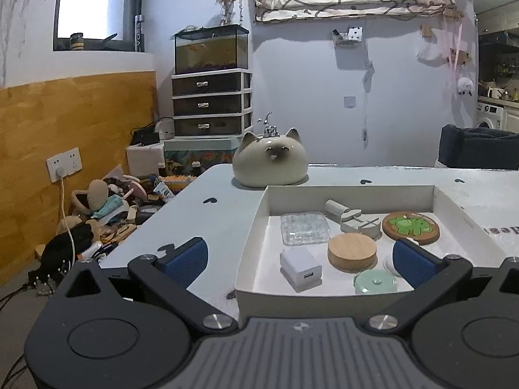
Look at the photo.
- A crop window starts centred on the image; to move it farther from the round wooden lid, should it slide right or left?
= left
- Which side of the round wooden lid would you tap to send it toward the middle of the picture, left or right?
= right
